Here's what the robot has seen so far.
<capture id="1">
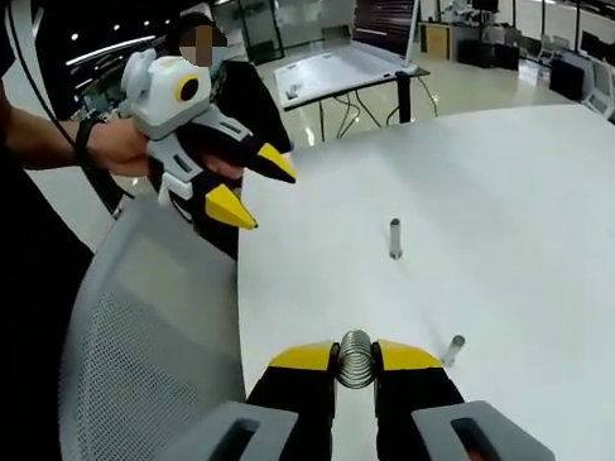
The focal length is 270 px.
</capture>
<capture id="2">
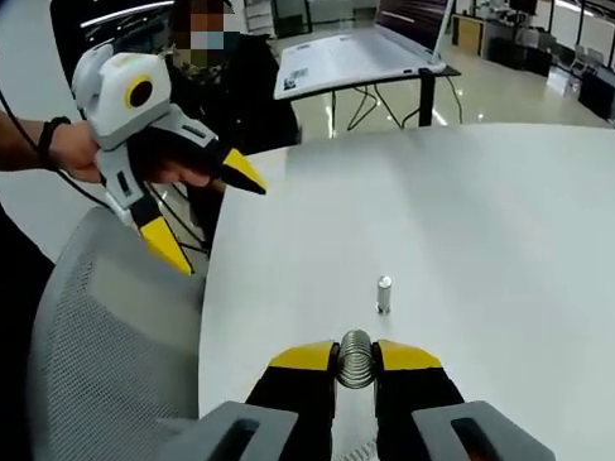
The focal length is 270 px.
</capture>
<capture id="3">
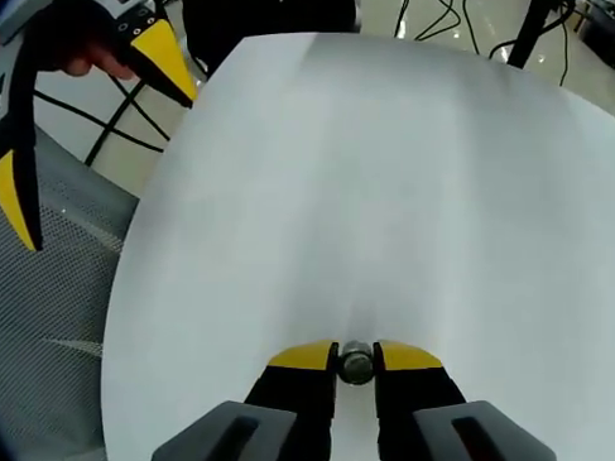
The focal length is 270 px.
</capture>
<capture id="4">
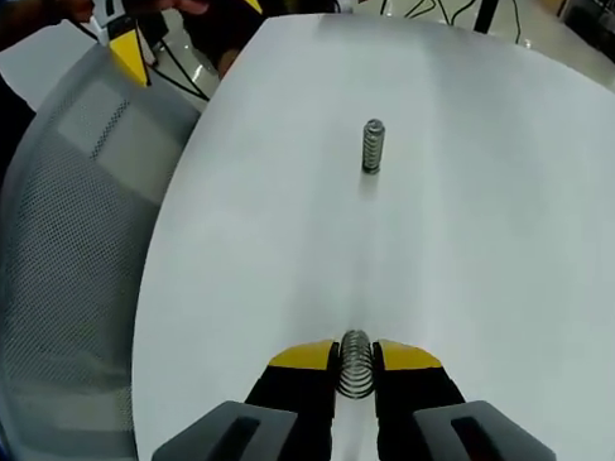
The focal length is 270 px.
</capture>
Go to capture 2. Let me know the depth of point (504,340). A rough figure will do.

20 cm.

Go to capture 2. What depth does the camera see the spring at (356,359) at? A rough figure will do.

10 cm.

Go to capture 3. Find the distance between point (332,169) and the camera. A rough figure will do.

19 cm.

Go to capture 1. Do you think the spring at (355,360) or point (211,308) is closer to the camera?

The spring at (355,360).

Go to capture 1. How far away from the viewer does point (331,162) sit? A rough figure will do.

50 cm.

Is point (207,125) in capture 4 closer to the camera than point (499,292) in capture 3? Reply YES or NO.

NO.

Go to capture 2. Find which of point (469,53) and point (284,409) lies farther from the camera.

Point (469,53).

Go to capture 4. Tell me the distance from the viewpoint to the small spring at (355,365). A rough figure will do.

10 cm.

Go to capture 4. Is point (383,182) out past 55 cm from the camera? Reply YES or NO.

NO.

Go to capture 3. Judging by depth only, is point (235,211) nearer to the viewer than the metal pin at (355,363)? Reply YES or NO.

NO.

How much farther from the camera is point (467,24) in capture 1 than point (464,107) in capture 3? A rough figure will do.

296 cm.

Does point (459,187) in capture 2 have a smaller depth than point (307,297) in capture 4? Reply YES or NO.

NO.

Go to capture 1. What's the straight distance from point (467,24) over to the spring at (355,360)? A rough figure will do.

568 cm.

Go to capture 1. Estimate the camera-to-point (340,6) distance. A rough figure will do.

409 cm.

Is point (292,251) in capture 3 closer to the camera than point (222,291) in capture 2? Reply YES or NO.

YES.

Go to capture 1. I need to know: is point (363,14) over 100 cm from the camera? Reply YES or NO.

NO.

